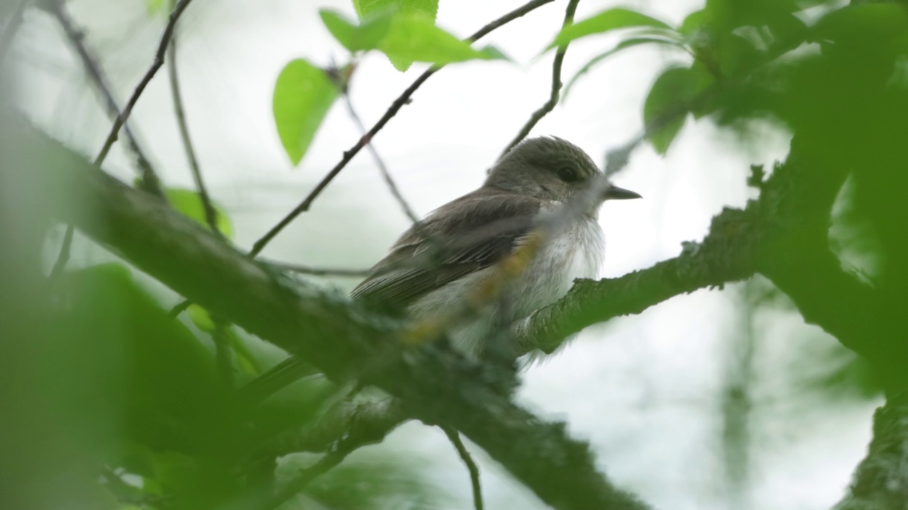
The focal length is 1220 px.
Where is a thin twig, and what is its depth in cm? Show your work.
Pixel: (189, 142)
Edges: (171, 38), (218, 236)
Apparent size = √((218 − 171)² + (236 − 38)²) = 204 px
Actual size ≈ 5.5 cm
Distance from the camera = focal length × actual size / apparent size = 1220 × 5.5 / 204 = 32.9 cm
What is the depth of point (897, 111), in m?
0.192
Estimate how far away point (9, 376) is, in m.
0.188
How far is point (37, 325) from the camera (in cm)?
19.3
